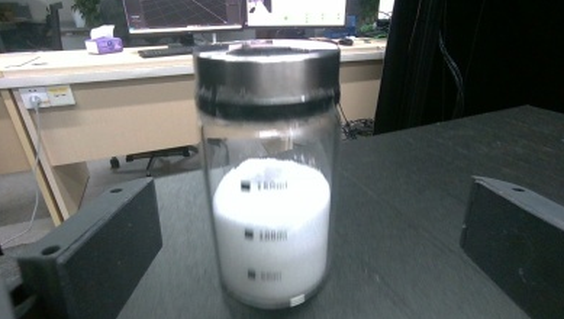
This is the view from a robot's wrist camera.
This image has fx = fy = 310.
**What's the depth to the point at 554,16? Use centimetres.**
106.9 centimetres

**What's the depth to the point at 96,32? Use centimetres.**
150.3 centimetres

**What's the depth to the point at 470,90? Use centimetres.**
136.9 centimetres

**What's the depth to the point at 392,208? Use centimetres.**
22.2 centimetres

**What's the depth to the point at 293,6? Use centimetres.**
181.3 centimetres

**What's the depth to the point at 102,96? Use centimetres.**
129.9 centimetres

